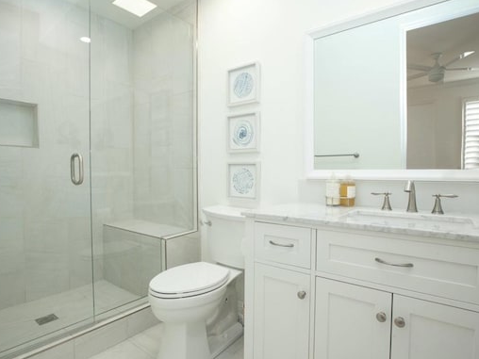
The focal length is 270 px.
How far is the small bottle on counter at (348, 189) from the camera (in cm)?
139.0
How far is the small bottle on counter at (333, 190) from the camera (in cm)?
137.8
